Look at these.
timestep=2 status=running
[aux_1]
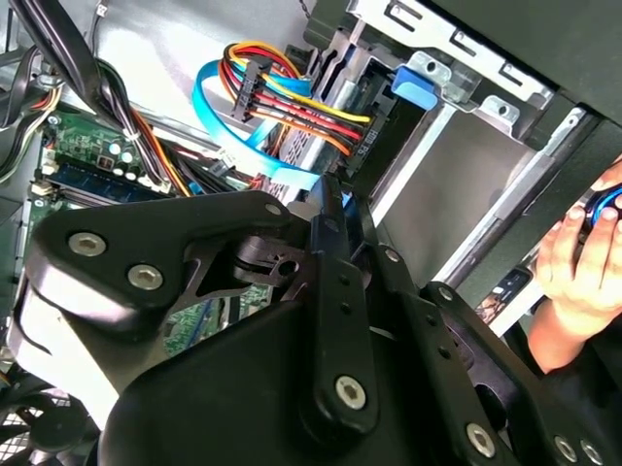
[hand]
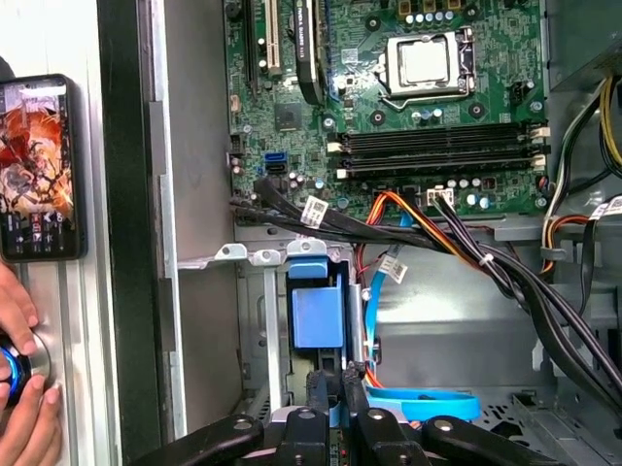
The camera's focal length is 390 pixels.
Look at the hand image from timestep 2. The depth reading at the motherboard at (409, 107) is 300 millimeters.
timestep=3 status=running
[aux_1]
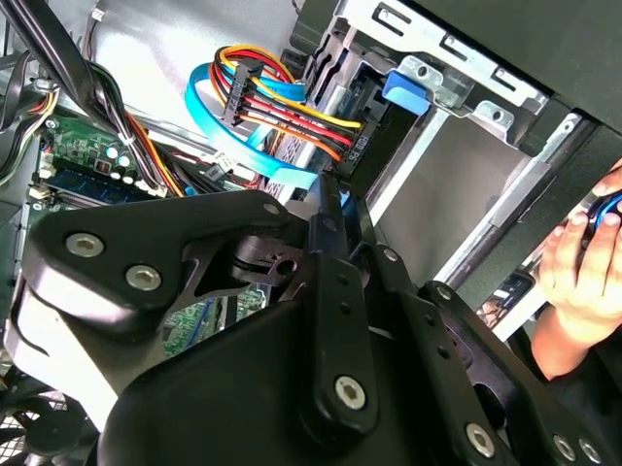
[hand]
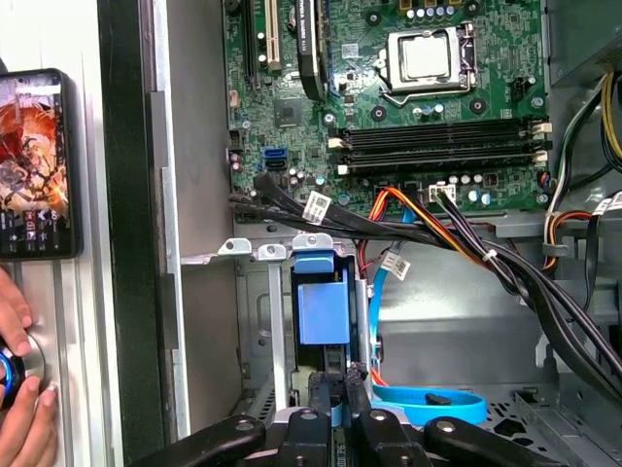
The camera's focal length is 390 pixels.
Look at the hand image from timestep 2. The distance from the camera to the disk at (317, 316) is 168 millimeters.
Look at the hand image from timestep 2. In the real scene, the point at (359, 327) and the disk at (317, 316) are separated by 23 millimeters, point to point.
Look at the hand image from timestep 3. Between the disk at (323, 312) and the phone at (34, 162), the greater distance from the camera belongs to the phone.
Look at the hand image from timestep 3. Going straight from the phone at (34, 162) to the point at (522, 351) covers 446 millimeters.
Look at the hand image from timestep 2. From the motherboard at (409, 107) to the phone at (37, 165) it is 330 millimeters.
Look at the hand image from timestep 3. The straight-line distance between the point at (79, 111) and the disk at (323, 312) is 316 millimeters.
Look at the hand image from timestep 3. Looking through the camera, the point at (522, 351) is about 308 millimeters away.
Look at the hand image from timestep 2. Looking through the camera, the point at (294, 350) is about 173 millimeters away.
